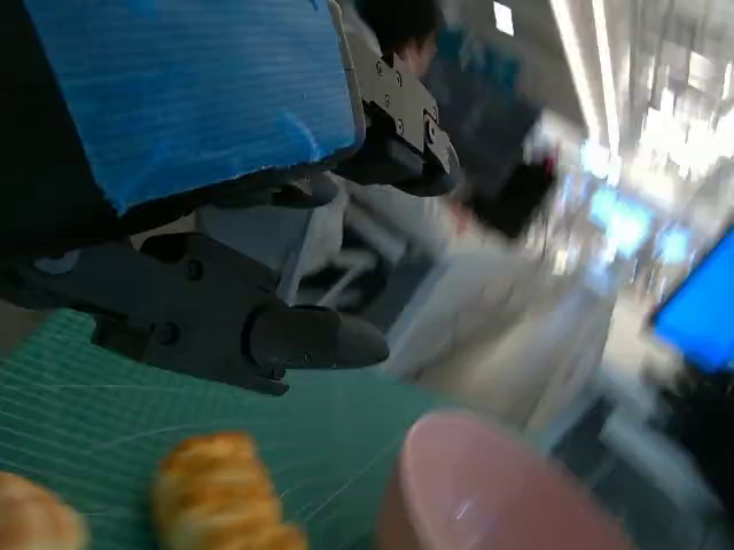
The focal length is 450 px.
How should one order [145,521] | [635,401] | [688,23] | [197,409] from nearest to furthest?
1. [145,521]
2. [197,409]
3. [635,401]
4. [688,23]

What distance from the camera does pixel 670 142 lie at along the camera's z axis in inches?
140.73

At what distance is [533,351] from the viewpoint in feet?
7.671

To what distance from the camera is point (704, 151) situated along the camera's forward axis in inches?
137.47

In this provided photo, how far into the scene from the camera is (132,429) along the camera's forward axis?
0.301m

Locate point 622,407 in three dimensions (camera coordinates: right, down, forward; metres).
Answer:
(0.584, 0.295, 1.015)

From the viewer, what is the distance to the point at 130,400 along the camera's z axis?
1.046 feet

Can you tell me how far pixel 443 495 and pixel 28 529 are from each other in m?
0.248

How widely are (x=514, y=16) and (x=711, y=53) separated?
59.31 inches

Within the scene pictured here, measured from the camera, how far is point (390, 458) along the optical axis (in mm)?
434

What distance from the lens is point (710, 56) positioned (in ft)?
11.067

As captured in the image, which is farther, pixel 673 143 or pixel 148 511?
pixel 673 143

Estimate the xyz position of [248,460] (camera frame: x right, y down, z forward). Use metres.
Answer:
(-0.070, 0.109, 0.268)

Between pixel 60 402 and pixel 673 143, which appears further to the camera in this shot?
pixel 673 143

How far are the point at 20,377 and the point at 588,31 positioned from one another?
4.133 meters

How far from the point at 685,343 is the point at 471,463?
0.985m

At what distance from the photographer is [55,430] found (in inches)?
10.58

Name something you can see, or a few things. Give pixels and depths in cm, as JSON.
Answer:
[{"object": "loaf", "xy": [219, 494], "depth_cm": 23.8}, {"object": "bun", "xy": [34, 521], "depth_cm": 17.7}, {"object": "mat", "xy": [69, 401], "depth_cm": 29.0}]
